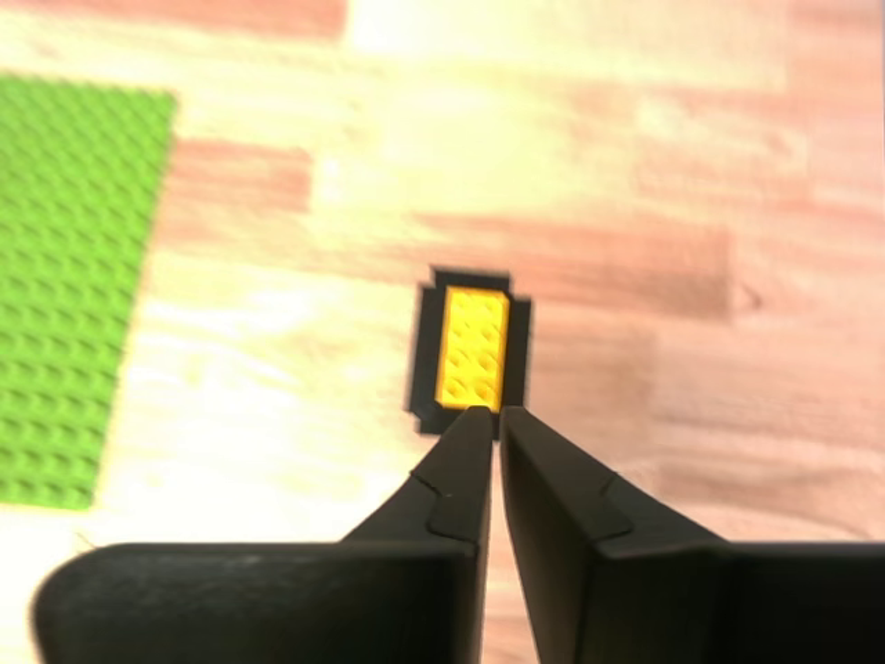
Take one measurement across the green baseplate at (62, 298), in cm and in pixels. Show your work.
True span ≈ 26.0 cm
Edge pixels: (37, 504), (88, 85)
Apparent span = √((88 - 37)² + (504 - 85)²) = 422 px
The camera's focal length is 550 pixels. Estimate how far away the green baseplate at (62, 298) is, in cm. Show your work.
Distance = focal length · true span / apparent span = 550 · 26.0 / 422 = 33.9 cm
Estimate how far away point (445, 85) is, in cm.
35.6
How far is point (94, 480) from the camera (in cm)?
31.2
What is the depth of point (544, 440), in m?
0.088
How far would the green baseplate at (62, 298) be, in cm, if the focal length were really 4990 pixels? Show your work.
Distance = focal length · true span / apparent span = 4990 · 26.0 / 422 = 307.4 cm
